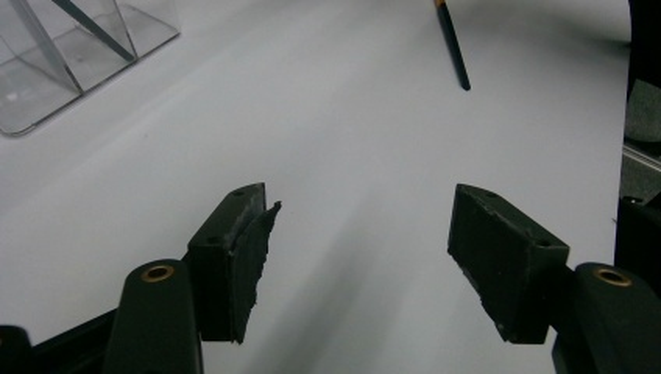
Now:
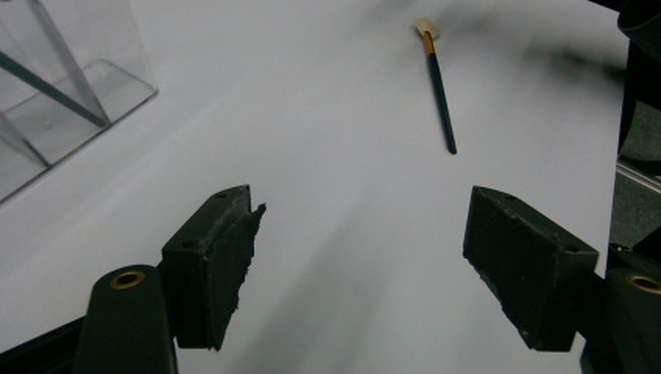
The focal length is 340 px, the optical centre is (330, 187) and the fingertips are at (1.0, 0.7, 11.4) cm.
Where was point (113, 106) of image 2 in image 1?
[141, 42]
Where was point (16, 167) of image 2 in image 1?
[51, 93]
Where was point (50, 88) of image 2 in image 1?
[89, 21]
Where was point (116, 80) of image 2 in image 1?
[141, 22]
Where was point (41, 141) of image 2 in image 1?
[76, 69]
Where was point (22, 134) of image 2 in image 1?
[64, 60]
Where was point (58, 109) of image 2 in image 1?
[90, 45]
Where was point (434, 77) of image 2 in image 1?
[445, 23]
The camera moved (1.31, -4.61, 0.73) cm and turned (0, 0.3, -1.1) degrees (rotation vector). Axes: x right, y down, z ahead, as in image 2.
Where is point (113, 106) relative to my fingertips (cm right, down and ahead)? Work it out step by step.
Match in image 1: (141, 42)
Lens distortion: small
Corrected for the turn = (141, 42) rotated by (0, -0.3, 1.1) degrees = (141, 38)
Shift in y = 38 - 106 = -68 px
Pixels from centre = 38 - 187 = -149 px
Depth = (focal length * move down - pixels from centre * move ahead) / shift = (340 * (-4.61) - (-149) * 0.73) / (-68) = (-1567.4 - (-108.77)) / (-68) = -1458.63 / (-68) = 21.5 cm
Right of the camera: about -13.9 cm
Down from the camera: about -5.1 cm
Offset = (right, down, depth) - fingertips = (-13.9, -5.1, 21.5) - (1.0, 0.7, 11.4) = (-14.9, -5.8, 10.1) cm
Between the fingers? no
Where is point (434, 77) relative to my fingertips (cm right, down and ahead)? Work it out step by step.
Match in image 1: (445, 23)
Lens distortion: small
Corrected for the turn = (445, 23) rotated by (0, -0.3, 1.1) degrees = (446, 26)
Shift in y = 26 - 77 = -51 px
Pixels from centre = 26 - 187 = -161 px
Depth = (focal length * move down - pixels from centre * move ahead) / shift = (340 * (-4.61) - (-161) * 0.73) / (-51) = (-1567.4 - (-117.53)) / (-51) = -1449.87 / (-51) = 28.4 cm
Right of the camera = (x - centre x) * depth / focal length = (434 - 330) * 28.4 / 340 = 8.7 cm
Down from the camera = (y - centre y) * depth / focal length = (77 - 187) * 28.4 / 340 = -9.2 cm
Offset = (right, down, depth) - fingertips = (8.7, -9.2, 28.4) - (1.0, 0.7, 11.4) = (7.7, -9.9, 17.0) cm
Between the fingers? no
